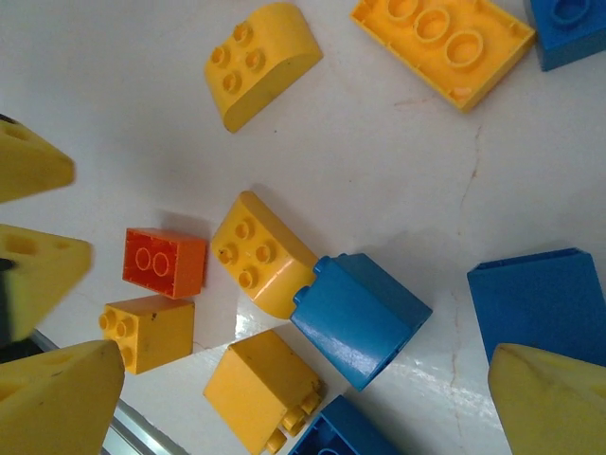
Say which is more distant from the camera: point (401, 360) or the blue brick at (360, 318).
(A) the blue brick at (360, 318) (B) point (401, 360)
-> B
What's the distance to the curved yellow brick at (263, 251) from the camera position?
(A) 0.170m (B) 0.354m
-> A
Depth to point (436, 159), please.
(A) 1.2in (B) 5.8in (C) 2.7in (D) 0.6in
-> B
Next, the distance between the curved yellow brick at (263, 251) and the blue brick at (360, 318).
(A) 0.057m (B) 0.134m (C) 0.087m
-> A
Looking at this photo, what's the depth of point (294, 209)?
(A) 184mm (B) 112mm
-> A
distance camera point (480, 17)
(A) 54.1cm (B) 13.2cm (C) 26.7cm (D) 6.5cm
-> B
